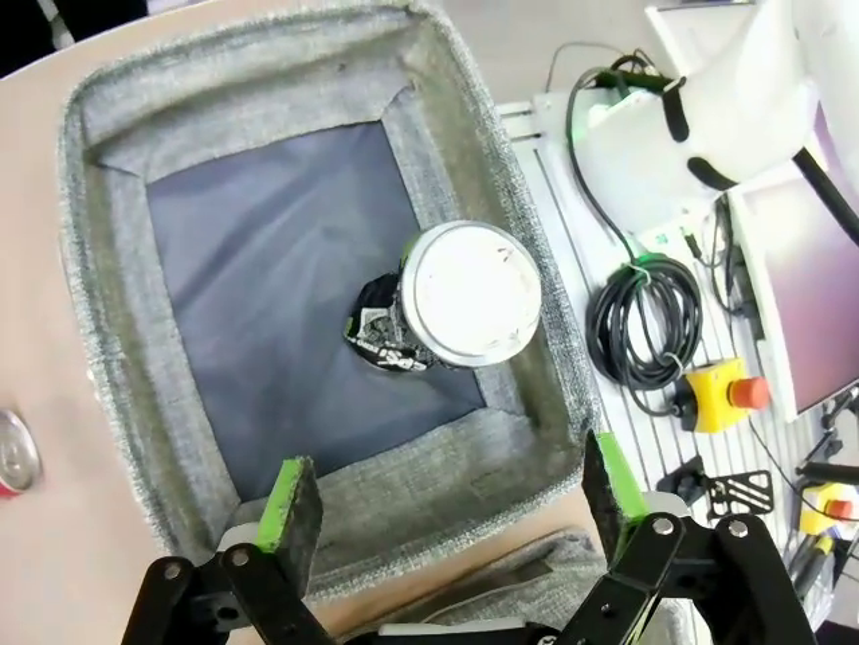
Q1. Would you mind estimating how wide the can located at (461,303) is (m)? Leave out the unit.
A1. 0.051

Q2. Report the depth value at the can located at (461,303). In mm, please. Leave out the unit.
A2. 178

